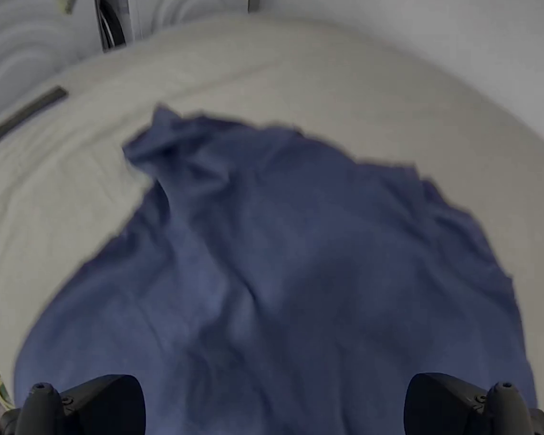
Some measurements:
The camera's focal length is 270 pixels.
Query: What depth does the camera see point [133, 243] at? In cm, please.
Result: 18.1
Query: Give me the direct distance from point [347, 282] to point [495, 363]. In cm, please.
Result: 14.4
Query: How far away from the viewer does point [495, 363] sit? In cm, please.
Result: 14.1
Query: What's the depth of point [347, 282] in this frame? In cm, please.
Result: 17.9
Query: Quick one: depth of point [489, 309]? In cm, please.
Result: 16.5
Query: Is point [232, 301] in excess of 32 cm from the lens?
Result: No.
